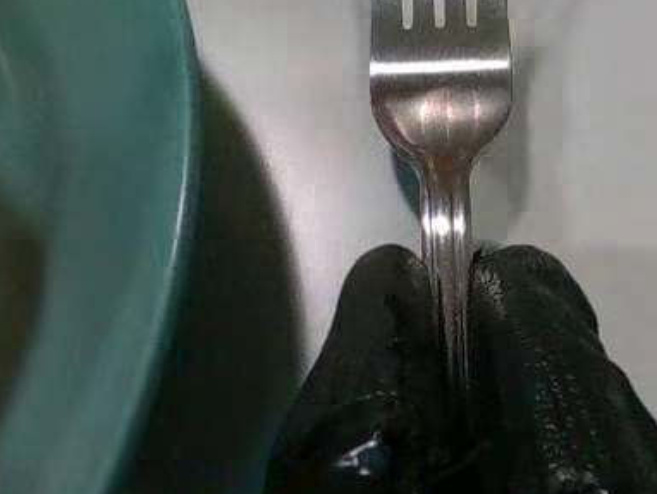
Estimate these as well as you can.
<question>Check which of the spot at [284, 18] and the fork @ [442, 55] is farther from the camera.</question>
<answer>The spot at [284, 18]</answer>
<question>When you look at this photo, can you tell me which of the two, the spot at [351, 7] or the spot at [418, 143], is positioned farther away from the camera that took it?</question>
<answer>The spot at [351, 7]</answer>
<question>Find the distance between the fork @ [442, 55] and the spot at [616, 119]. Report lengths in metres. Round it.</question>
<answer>0.03 metres</answer>
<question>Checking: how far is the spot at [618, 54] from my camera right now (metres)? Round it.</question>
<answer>0.12 metres</answer>
